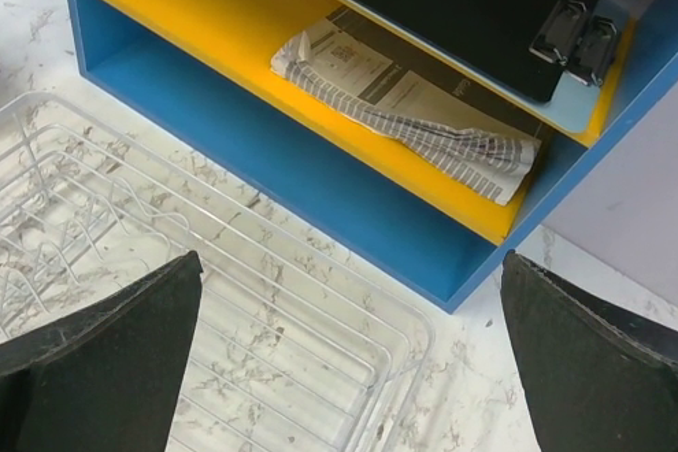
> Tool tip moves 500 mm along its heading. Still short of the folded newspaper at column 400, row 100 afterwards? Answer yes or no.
No
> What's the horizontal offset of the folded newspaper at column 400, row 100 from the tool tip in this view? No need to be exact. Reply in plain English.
Something like 46 mm to the right.
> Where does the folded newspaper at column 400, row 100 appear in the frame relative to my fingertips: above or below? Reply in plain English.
In the frame, the folded newspaper at column 400, row 100 is above the fingertips.
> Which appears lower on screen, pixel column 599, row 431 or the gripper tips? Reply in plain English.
Pixel column 599, row 431 is lower in the image.
